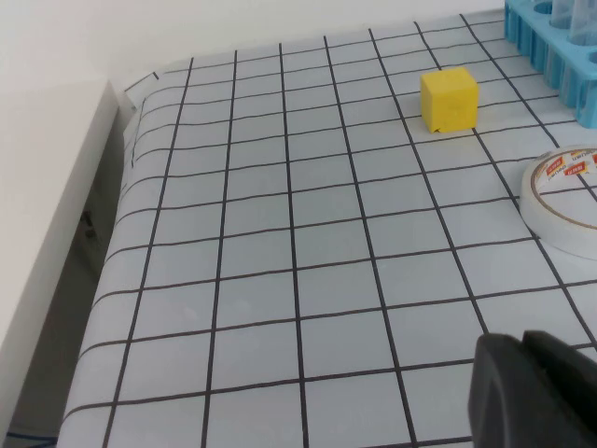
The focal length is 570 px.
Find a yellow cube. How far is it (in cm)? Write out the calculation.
Pixel: (448, 98)
Edge pixels: (446, 68), (453, 132)
Span in the image = √((453 − 446)² + (132 − 68)²) = 64 px
Physical span ≈ 5.2 cm
Distance from the camera = focal length × physical span / span in the image = 570 × 5.2 / 64 = 46.3 cm
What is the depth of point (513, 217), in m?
0.368
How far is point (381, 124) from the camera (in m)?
0.483
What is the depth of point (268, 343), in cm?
31.5
